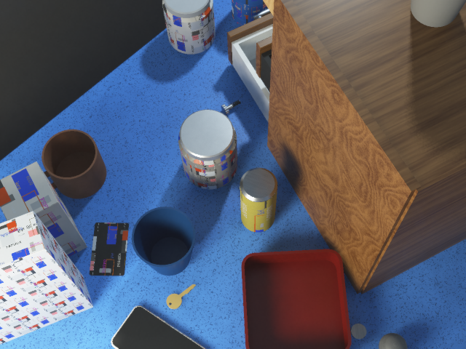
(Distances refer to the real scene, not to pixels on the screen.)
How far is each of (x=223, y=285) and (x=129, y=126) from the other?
0.318 meters

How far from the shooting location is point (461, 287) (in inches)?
42.20

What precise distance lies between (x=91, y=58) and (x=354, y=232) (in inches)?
30.49

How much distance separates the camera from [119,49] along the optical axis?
1541 mm

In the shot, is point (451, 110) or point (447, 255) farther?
point (447, 255)

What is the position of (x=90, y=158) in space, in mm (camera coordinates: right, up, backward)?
(-233, 26, -1170)

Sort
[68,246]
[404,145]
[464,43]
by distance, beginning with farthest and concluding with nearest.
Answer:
[68,246], [464,43], [404,145]

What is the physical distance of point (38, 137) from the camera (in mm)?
1193

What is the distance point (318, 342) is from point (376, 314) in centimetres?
9.6

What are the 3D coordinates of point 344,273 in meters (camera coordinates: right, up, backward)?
(0.169, -0.150, -1.084)

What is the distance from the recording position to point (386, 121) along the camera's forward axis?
2.442 feet

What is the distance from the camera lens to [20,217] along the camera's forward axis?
83.8 centimetres

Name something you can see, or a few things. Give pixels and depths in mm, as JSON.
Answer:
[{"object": "card", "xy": [109, 249], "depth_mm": 1109}, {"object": "coin", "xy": [358, 331], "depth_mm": 1046}]

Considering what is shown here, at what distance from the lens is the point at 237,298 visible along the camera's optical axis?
1.073 metres

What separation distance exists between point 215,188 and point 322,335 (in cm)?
28.3

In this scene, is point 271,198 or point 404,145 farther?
point 271,198

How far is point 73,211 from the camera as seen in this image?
1137 mm

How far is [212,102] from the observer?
1.213 m
